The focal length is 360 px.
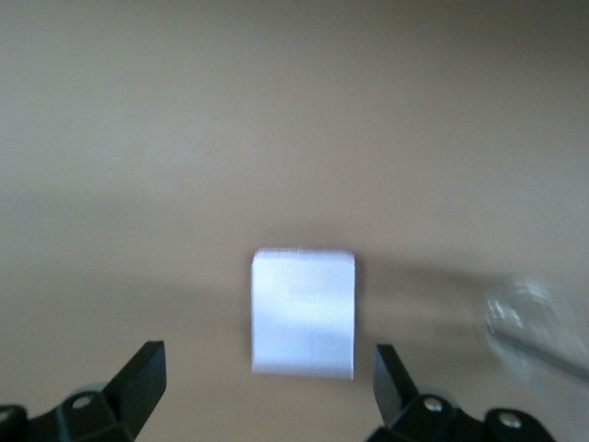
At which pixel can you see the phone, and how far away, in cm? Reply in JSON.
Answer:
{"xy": [303, 313], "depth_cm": 26.6}

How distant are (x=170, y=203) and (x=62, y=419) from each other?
7.71 inches

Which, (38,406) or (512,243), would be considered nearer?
(512,243)

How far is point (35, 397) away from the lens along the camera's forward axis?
0.973 feet

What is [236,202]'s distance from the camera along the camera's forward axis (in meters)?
0.275

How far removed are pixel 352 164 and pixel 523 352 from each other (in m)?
0.190

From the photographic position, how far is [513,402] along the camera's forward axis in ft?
0.878

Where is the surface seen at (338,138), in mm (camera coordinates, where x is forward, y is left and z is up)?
(266, -31, 63)

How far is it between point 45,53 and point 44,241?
150mm

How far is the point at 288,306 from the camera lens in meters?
0.267

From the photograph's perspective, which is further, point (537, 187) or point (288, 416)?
point (288, 416)

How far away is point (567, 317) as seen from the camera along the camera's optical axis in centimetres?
26.1

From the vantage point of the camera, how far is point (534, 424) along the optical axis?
3.72 inches

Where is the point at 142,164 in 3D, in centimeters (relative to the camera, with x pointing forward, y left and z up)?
(27.8, 12.1, 4.6)

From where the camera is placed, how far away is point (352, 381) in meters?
0.277

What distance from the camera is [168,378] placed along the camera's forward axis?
0.942ft

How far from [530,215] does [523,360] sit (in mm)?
109
